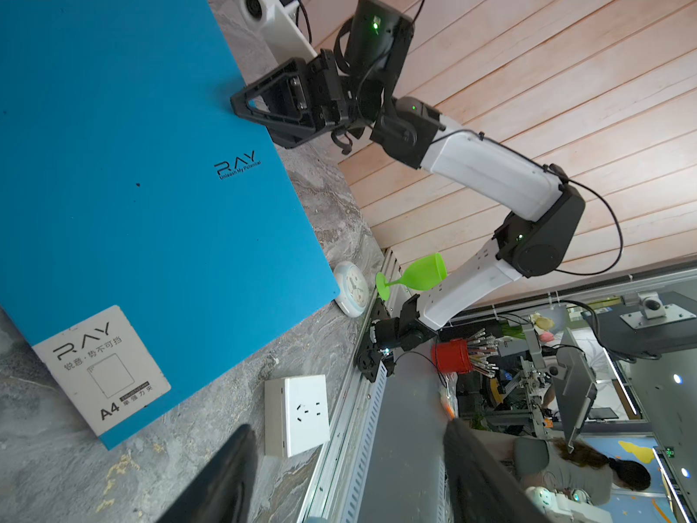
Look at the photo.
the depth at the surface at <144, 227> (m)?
0.235m, roughly.
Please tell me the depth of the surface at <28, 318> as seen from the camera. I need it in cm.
Estimated at 20.5cm.
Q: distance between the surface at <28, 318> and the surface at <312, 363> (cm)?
Roughly 34.6cm.
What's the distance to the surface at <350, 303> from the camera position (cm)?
Estimated at 58.2cm.
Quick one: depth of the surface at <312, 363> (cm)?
48.5cm from the camera.
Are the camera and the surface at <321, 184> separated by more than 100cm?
No.
